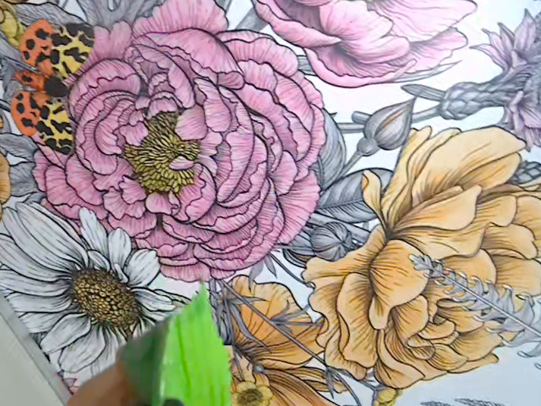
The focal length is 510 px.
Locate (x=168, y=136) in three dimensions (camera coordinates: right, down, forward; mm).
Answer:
(-123, -75, 593)

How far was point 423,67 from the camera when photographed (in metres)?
0.578

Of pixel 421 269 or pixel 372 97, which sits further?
pixel 421 269

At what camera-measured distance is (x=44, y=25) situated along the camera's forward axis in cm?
52.1

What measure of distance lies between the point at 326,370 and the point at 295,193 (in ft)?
0.870

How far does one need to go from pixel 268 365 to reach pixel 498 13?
1.635ft

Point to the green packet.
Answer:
(189, 376)

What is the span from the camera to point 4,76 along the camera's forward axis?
544 mm

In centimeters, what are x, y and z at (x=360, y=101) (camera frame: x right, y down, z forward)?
(9.3, -10.7, 59.0)

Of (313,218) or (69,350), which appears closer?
(313,218)

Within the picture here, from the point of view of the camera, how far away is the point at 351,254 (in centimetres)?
68.3

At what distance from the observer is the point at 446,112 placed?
23.75 inches

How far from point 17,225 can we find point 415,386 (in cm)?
57.9

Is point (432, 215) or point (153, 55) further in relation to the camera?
point (432, 215)

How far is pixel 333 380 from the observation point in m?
0.778

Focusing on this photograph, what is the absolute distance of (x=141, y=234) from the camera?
65.4cm

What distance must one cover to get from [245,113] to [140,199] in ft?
0.551

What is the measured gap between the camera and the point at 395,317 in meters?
0.730
